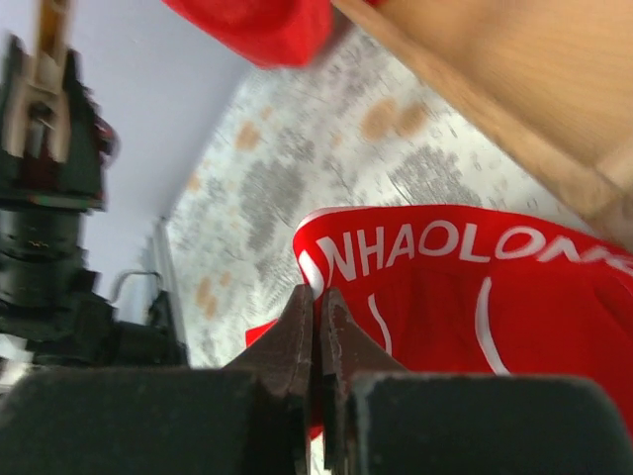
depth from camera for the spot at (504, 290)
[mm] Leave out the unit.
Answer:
175
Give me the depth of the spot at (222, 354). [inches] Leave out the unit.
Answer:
17.5
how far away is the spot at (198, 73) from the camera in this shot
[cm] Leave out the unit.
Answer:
67.7
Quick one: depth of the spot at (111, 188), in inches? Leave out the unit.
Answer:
28.7
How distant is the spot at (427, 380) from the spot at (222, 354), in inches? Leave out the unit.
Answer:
17.3
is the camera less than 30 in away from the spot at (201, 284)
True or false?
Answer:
true
